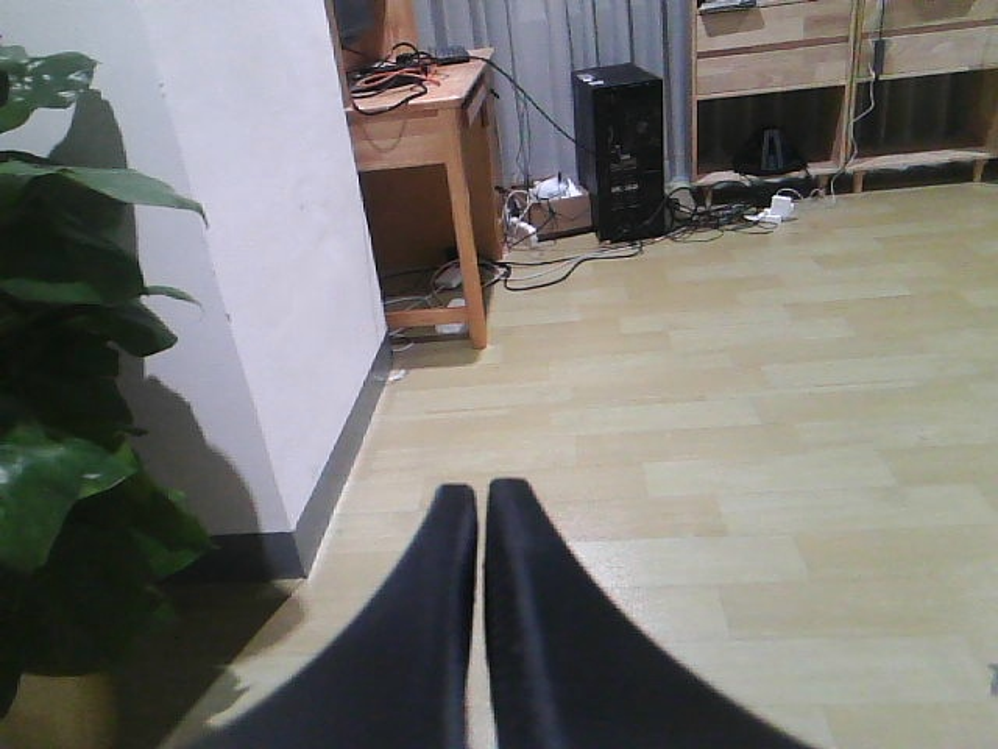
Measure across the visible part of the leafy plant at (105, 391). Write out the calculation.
Real size: about 60.7 cm
Edge pixels: (105, 169), (105, 667)
Size in pixels = 667 - 169 = 498 px
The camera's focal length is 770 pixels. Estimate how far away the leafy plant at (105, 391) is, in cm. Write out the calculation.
Distance from the camera = focal length * real size / size in pixels = 770 * 60.7 / 498 = 93.9 cm
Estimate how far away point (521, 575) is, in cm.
8.8
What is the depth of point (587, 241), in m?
3.089
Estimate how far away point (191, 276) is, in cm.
122.9
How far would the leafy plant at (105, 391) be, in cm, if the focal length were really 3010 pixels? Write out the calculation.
Distance from the camera = focal length * real size / size in pixels = 3010 * 60.7 / 498 = 366.9 cm
